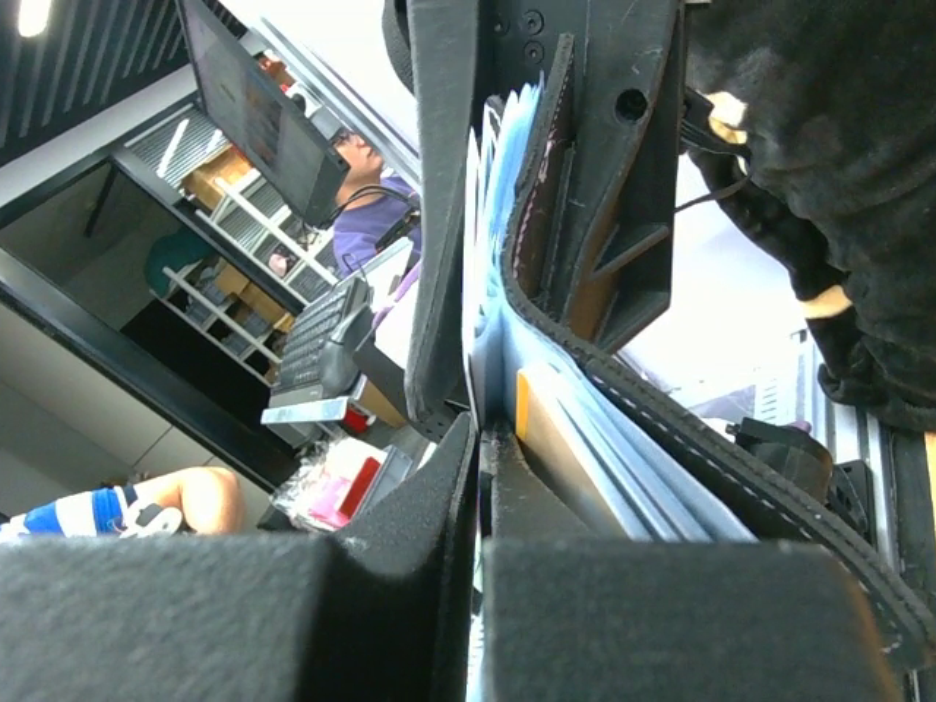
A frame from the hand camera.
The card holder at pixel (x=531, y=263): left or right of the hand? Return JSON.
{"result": "right"}
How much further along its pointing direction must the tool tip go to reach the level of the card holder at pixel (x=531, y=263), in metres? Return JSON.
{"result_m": 0.024}
